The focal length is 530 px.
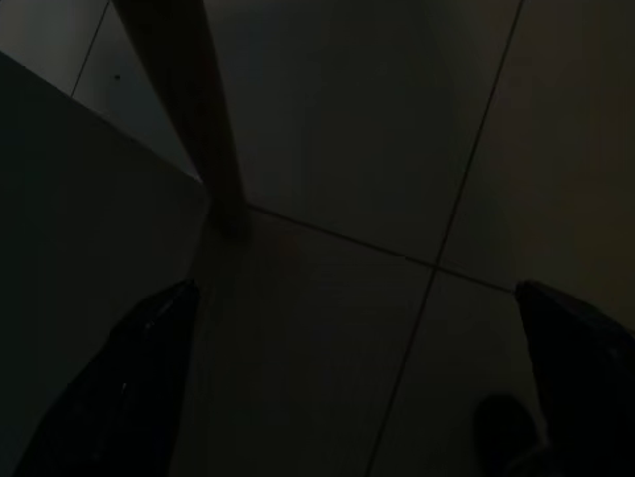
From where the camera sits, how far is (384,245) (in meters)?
0.720

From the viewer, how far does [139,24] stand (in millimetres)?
315

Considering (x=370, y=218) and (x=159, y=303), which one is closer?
(x=159, y=303)

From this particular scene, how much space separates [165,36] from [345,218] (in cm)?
44.0

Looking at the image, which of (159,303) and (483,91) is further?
(483,91)

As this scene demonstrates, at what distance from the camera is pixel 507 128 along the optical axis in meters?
0.716

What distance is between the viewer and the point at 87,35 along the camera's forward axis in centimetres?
83.4

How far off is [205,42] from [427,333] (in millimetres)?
477

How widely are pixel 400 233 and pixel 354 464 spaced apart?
1.018 ft

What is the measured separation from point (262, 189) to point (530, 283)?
26.08 inches

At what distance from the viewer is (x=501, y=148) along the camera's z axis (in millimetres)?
713

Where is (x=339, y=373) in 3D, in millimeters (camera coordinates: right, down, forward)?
(30, 180, 703)

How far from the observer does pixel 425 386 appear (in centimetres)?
68.3

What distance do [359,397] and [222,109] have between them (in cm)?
43.0

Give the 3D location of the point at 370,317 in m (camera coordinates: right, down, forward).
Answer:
(0.071, 0.107, 0.708)

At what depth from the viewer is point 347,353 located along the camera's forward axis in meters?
0.706

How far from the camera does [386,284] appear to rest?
711mm

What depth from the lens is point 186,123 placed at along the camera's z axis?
0.428m

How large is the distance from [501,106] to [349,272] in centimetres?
31.1

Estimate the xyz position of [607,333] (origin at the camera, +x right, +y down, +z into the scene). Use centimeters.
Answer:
(4.7, 1.5, 8.4)
